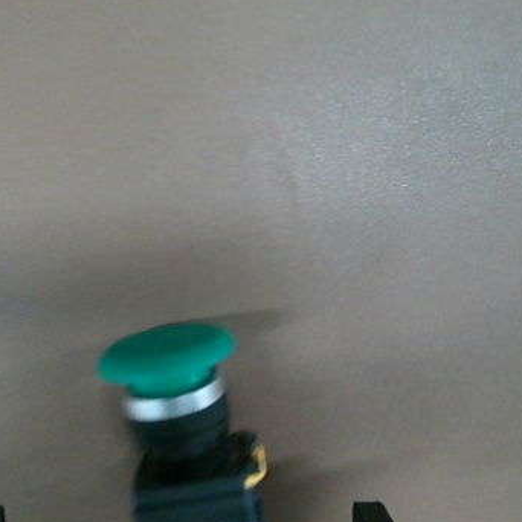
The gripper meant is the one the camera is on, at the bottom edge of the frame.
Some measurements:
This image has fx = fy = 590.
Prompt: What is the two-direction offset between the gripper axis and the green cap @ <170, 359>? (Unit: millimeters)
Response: left 3, up 43

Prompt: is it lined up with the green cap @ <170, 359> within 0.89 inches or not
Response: no

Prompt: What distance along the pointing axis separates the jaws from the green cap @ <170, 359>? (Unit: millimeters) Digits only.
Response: 6

